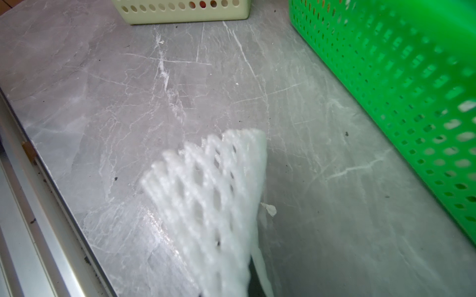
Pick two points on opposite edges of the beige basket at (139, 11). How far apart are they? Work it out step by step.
Real size ≈ 18.8 cm
Edges: (118, 12), (249, 12)
Apparent size = 249 - 118 = 131 px
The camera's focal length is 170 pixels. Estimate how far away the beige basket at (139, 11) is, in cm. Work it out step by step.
Distance = focal length · real size / apparent size = 170 · 18.8 / 131 = 24.4 cm
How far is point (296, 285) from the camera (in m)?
0.115
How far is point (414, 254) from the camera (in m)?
0.112
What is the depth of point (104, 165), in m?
0.172
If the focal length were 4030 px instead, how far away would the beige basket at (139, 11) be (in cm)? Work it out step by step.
Distance = focal length · real size / apparent size = 4030 · 18.8 / 131 = 578.4 cm
